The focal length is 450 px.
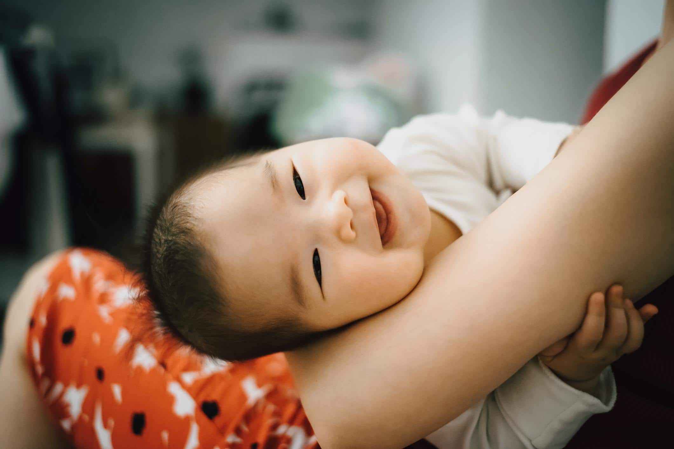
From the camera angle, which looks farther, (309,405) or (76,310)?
(76,310)

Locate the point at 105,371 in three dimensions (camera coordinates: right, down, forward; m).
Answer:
(-0.36, 0.23, 0.70)

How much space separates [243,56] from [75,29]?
135cm

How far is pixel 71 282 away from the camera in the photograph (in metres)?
0.86

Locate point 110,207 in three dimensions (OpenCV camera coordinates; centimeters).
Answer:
(-146, -11, 287)

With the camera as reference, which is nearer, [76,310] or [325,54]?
[76,310]

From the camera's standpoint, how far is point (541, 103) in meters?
2.40

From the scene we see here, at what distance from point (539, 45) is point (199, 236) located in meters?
2.36

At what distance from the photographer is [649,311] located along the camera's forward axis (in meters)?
0.44

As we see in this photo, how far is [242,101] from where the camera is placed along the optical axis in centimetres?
343

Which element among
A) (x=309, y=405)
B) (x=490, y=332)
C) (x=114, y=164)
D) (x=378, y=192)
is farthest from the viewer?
(x=114, y=164)

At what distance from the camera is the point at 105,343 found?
727 mm

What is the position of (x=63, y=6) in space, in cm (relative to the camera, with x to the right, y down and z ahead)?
(-211, -168, 344)

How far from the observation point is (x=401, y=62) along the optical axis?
285 cm

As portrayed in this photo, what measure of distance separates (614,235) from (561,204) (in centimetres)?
5

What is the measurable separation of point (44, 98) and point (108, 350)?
6.73 feet

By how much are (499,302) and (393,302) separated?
0.16 metres

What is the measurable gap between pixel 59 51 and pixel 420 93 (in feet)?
9.01

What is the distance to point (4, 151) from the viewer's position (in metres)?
2.01

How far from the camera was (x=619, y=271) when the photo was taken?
0.41m

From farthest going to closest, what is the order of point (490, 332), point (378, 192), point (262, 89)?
point (262, 89) → point (378, 192) → point (490, 332)

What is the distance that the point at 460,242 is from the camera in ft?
1.67
